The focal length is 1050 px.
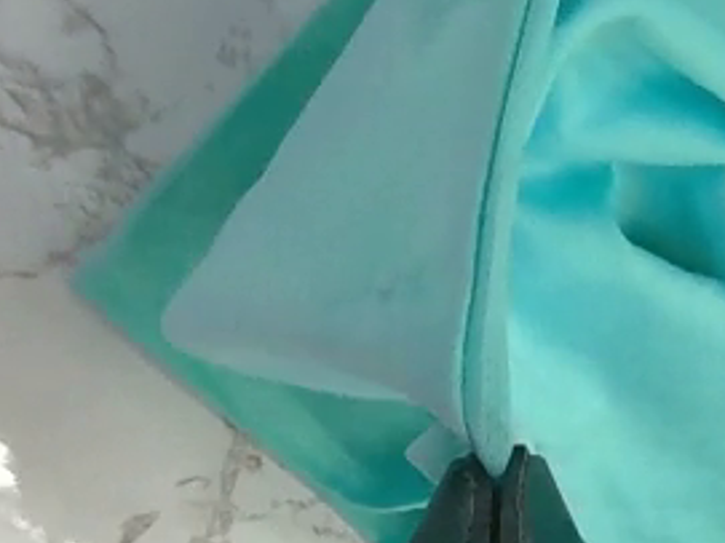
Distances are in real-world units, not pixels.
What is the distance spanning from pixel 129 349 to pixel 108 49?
8.4 centimetres

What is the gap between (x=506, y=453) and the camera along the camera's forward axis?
14.3 centimetres

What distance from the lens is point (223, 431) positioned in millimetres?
318

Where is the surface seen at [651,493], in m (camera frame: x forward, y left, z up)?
(0.356, -0.101, -0.078)

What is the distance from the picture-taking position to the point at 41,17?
30.4 cm

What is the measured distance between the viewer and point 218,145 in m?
0.314

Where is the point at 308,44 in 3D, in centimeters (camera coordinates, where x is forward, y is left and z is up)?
(31.9, 1.5, 6.6)

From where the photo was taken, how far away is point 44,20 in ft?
0.997

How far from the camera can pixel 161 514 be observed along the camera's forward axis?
0.315 metres

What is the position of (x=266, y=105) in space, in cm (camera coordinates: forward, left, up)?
(31.6, 2.7, 4.8)

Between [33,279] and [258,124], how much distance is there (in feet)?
0.250

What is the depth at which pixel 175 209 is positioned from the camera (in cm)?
31.2

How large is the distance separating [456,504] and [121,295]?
20.6 centimetres

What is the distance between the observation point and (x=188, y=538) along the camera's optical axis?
12.48 inches

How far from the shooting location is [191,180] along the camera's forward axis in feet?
1.026
